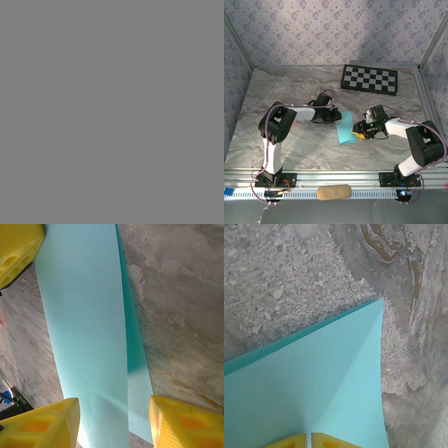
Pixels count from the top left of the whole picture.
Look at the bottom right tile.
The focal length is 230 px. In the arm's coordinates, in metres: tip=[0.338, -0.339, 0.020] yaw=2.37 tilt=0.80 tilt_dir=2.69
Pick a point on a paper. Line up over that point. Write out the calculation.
Paper: at (290, 387)
Spot straight below the gripper: (301, 442)
Error right in the image ≈ -0.007 m
Error up in the image ≈ 0.026 m
Image right, in the arm's axes = (cos(yaw), sin(yaw)) = (cos(2.37), sin(2.37)) = (-0.717, 0.697)
Image up, in the arm's axes = (-sin(yaw), cos(yaw)) = (-0.697, -0.717)
Move = error right × image right + error up × image up = -0.007 × (-0.717, 0.697) + 0.026 × (-0.697, -0.717) = (-0.013, -0.024) m
New position = tip + move = (0.338, -0.339) + (-0.013, -0.024) = (0.325, -0.363) m
Distance to move = √((-0.013)² + (-0.024)²) = 0.027 m
Lined up before the move (within 0.02 m)? 0.027 ≥ 0.02, so no
